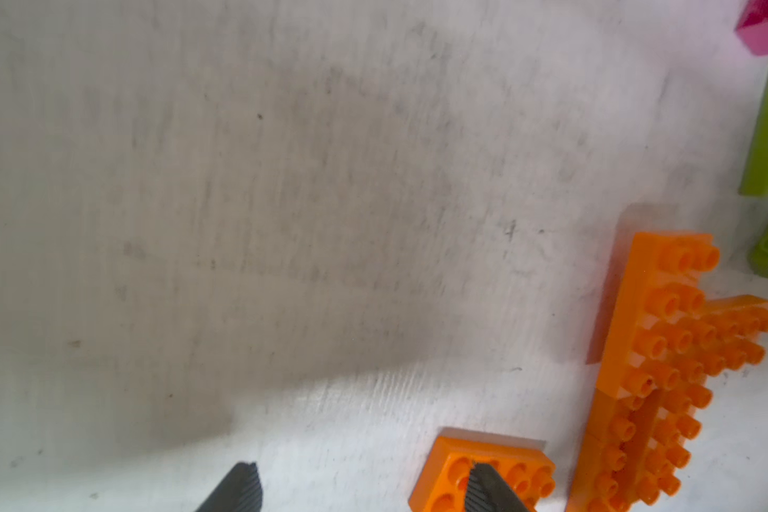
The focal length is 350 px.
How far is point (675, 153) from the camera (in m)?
0.141
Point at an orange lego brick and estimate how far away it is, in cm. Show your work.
Position in the image: (659, 305)
Edges: (643, 397), (684, 234)
Apparent size = √((684 - 643)² + (397 - 234)²) = 168 px
True size ≈ 6.3 cm
Depth = focal length × true size / apparent size = 350 × 6.3 / 168 = 13.1 cm
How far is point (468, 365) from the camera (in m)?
0.135
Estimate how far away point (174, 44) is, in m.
0.078
